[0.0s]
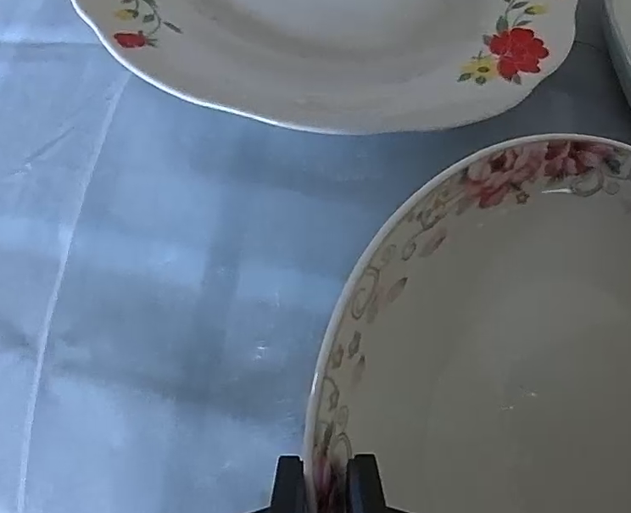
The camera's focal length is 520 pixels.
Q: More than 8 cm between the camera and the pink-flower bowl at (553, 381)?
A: yes
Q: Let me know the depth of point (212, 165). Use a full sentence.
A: From where the picture was taken, point (212, 165) is about 15.6 cm away.
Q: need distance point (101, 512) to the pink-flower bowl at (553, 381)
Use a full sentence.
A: The estimated distance from the pink-flower bowl at (553, 381) to point (101, 512) is 14.1 cm.
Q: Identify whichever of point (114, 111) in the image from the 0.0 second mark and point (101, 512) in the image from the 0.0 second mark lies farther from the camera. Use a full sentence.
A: Between point (114, 111) in the image from the 0.0 second mark and point (101, 512) in the image from the 0.0 second mark, the more distant from the lens is point (114, 111) in the image from the 0.0 second mark.
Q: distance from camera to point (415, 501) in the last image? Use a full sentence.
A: The estimated depth of point (415, 501) in the last image from the camera is 13.0 cm.
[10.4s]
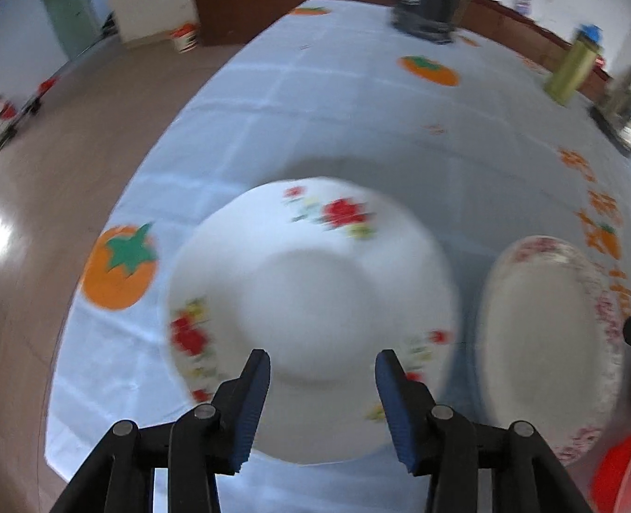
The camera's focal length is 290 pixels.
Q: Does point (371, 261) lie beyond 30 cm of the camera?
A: no
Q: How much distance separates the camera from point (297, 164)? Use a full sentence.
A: The z-distance from the camera to point (297, 164) is 24.1 cm.
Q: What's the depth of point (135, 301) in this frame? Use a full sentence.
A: The range from the camera to point (135, 301) is 19.0 cm.
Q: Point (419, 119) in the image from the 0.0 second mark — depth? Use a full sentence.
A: Along the camera's viewing axis, point (419, 119) in the image from the 0.0 second mark is 13.5 cm out.
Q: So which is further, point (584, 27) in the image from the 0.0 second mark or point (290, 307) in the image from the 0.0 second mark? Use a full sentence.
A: Comparing point (290, 307) in the image from the 0.0 second mark and point (584, 27) in the image from the 0.0 second mark, the more distant object is point (584, 27) in the image from the 0.0 second mark.
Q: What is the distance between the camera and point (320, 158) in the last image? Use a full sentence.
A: Seen from the camera, point (320, 158) in the last image lies at a depth of 24.4 cm.
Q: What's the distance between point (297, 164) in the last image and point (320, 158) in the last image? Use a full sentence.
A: Taking depth into account, point (297, 164) in the last image and point (320, 158) in the last image are 2.1 cm apart.
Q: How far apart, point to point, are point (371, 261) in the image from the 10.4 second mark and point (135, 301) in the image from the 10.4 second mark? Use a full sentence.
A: Point (371, 261) in the image from the 10.4 second mark and point (135, 301) in the image from the 10.4 second mark are 18.2 cm apart.
